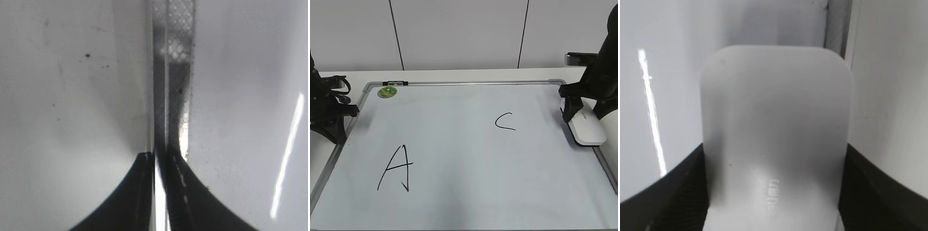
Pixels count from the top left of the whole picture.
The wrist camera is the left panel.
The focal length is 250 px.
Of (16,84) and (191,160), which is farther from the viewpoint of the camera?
(191,160)

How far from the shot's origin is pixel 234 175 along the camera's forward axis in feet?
0.454

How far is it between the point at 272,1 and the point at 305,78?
0.040m

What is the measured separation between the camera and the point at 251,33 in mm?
106

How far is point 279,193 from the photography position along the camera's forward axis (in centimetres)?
14.7

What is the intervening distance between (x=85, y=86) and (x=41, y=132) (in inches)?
1.19

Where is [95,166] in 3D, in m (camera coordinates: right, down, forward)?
(-0.028, 0.024, 0.124)

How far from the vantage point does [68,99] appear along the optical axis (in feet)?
0.357

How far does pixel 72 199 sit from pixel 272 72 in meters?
0.114

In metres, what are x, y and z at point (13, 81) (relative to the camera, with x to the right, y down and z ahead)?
(-0.057, -0.014, 0.103)

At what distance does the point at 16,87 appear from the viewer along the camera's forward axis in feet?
0.341

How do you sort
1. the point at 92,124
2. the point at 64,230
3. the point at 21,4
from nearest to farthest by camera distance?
the point at 21,4
the point at 92,124
the point at 64,230

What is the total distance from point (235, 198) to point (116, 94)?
0.090 metres

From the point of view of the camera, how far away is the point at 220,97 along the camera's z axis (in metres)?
0.117

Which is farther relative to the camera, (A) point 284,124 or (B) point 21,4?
(A) point 284,124

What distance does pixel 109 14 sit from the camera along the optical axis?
0.306ft

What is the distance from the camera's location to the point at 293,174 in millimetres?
143

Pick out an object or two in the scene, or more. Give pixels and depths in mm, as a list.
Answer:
- frame rail (175, 66): 102 mm
